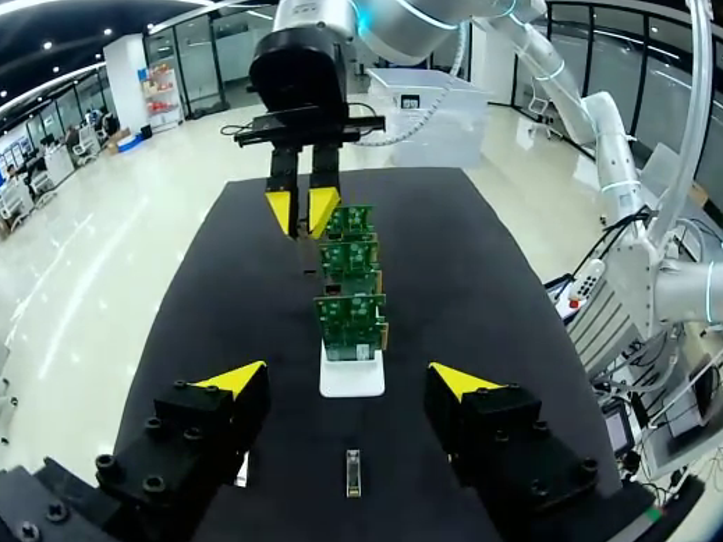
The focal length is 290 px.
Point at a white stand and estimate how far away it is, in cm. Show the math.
Location: (344, 378)
Edge pixels: (321, 370), (384, 373)
Size in the image = sqrt((384 - 321)^2 + (373 - 370)^2) = 63 px
Physical size ≈ 8.0 cm
Distance from the camera = focal length * physical size / size in the image = 290 * 8.0 / 63 = 36.8 cm
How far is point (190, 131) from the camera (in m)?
4.321
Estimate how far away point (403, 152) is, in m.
2.437
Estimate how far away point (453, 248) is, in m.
0.537
